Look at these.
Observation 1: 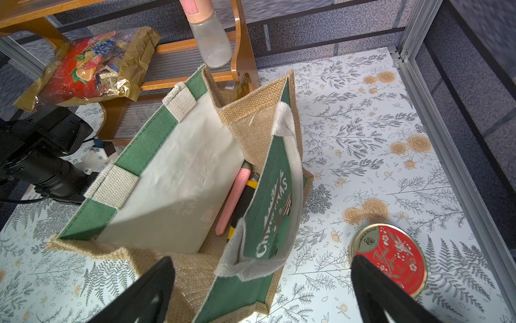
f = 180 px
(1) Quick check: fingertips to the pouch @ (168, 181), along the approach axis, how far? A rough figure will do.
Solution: The pouch @ (168, 181) is 6 inches ahead.
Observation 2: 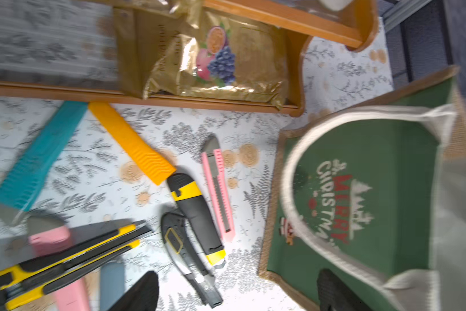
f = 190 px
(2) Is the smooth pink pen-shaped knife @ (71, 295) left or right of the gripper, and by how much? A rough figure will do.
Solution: About 8 inches to the left, I think.
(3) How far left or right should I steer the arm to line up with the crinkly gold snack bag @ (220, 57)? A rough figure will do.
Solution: 1 inch to the left, more or less.
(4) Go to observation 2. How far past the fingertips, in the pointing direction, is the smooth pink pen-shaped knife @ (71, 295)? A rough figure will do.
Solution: I'd say 3 inches.
